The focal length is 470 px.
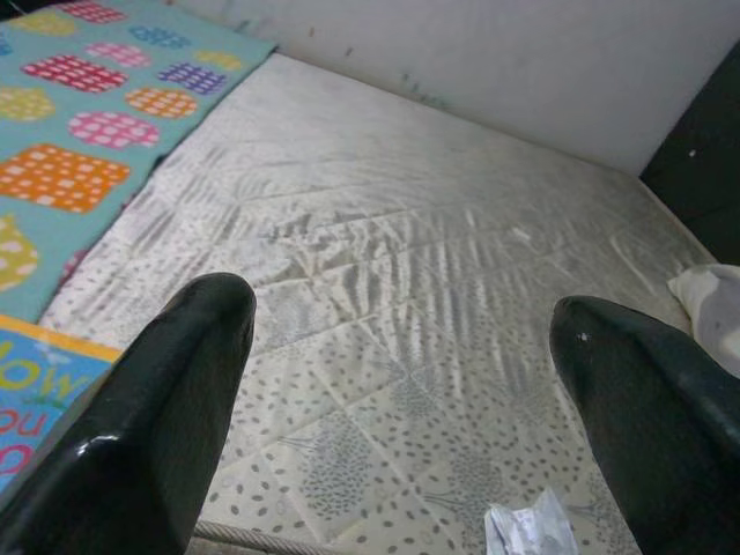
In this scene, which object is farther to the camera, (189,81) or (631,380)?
(189,81)

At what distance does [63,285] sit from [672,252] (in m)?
1.22

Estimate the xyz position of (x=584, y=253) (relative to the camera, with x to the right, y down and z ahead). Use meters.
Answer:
(0.426, -0.051, 0.961)

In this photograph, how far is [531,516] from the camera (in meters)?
0.45

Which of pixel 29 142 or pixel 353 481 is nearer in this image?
pixel 353 481

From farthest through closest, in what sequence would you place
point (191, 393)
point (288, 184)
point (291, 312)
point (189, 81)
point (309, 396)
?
1. point (189, 81)
2. point (288, 184)
3. point (291, 312)
4. point (309, 396)
5. point (191, 393)

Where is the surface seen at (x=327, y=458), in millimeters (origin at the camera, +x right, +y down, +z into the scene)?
(-44, 166, 435)

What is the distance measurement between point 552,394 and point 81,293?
1.837ft

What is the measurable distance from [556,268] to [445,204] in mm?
242

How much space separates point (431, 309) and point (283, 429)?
0.935 ft

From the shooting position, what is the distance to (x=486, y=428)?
0.52 metres

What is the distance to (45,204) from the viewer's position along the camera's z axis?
22.58 inches

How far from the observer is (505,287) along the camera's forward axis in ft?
2.49

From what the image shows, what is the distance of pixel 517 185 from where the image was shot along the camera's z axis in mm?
1137

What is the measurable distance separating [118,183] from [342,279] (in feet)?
1.11

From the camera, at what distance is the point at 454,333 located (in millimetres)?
630

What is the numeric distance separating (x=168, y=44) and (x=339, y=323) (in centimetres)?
90.9

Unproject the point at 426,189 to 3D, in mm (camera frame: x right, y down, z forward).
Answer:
(102, -181, 950)

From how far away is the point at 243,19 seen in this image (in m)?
1.33

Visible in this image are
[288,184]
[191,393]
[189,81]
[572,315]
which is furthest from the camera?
[189,81]

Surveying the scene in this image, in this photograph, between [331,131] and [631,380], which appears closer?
[631,380]

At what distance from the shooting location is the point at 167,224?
619 millimetres

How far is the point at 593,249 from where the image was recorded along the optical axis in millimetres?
998
